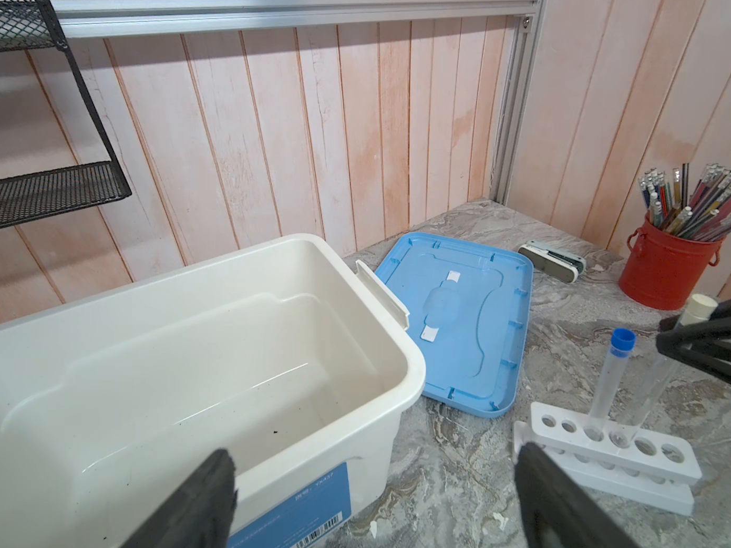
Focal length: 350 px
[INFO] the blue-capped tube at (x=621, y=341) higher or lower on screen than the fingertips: higher
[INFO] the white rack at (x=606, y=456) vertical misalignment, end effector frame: down 8.3 in
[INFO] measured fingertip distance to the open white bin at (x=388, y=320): 7.7 in
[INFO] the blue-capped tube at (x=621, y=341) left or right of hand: right
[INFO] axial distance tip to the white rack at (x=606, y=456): 6.1 in
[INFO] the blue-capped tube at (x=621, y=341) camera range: 11.0 in
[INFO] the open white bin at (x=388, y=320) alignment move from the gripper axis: right 0.6 in, down 3.2 in
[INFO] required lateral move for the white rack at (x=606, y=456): right
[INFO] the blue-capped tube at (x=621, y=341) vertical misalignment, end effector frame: down 3.5 in
